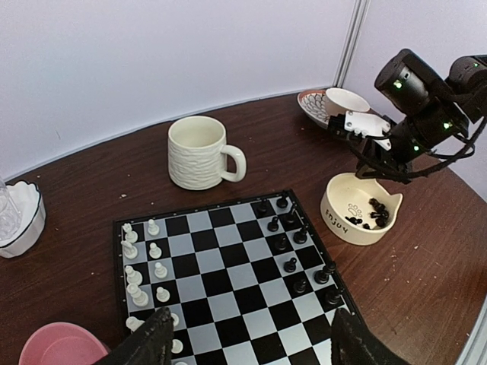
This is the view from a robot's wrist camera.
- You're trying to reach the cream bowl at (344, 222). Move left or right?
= right
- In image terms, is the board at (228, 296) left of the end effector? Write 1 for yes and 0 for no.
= 1
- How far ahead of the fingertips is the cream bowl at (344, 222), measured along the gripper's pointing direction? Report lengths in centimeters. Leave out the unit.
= 24.6
